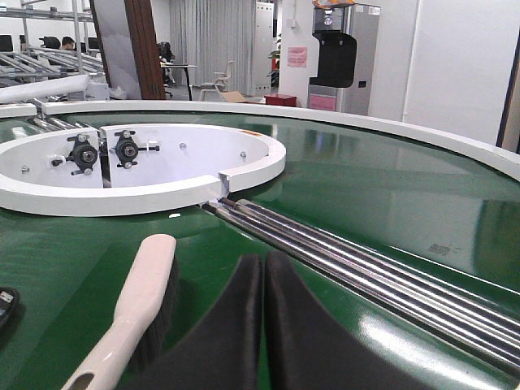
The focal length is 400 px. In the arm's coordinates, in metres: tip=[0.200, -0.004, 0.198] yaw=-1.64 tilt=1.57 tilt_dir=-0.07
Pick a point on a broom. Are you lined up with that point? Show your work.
Broom: pixel (133, 313)
Spot straight below the gripper: below the picture
Error right in the picture: about -0.089 m
Error up in the picture: about 0.150 m
Picture right, in the arm's axes = (cos(yaw), sin(yaw)) = (cos(-1.64), sin(-1.64)) = (-0.069, -0.998)
Picture up, in the arm's axes = (-sin(yaw), cos(yaw)) = (0.998, -0.069)
Move = error right * picture right + error up * picture up = -0.089 * (-0.069, -0.998) + 0.150 * (0.998, -0.069) = (0.156, 0.078) m
Goal = tip + move = (0.200, -0.004) + (0.156, 0.078) = (0.356, 0.074) m
Length of the move = sqrt(0.156^2 + 0.078^2) = 0.174 m
Lined up (within 0.02 m)? 0.174 >= 0.02, so no
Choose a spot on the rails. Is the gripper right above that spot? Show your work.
Rails: pixel (366, 273)
Spot straight below the gripper: below the picture
Error right in the picture: about 0.140 m
Error up in the picture: about 0.310 m
Picture right, in the arm's axes = (cos(yaw), sin(yaw)) = (cos(-1.64), sin(-1.64)) = (-0.069, -0.998)
Picture up, in the arm's axes = (-sin(yaw), cos(yaw)) = (0.998, -0.069)
Move = error right * picture right + error up * picture up = 0.140 * (-0.069, -0.998) + 0.310 * (0.998, -0.069) = (0.300, -0.161) m
Goal = tip + move = (0.200, -0.004) + (0.300, -0.161) = (0.500, -0.165) m
Length of the move = sqrt(0.300^2 + (-0.161)^2) = 0.340 m
Lined up (within 0.02 m)? 0.340 >= 0.02, so no
